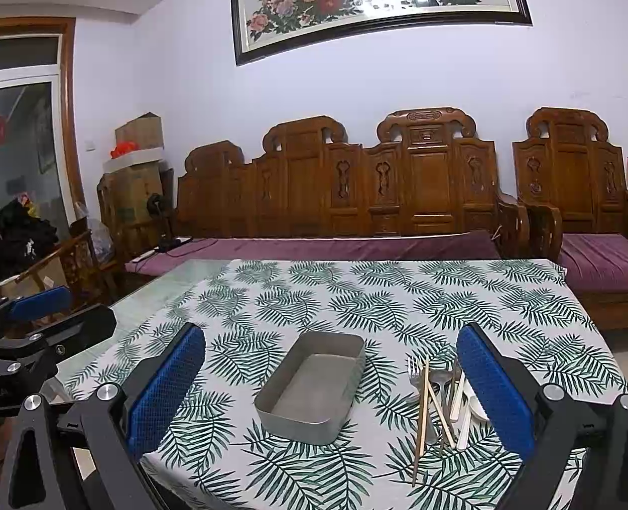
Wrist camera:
Looking through the camera, point (148, 266) is about 5 feet away.
Looking through the camera, point (415, 304) is about 2 feet away.
Looking through the camera, point (294, 146) is about 6 feet away.
Looking through the camera, point (527, 84) is about 4 feet away.
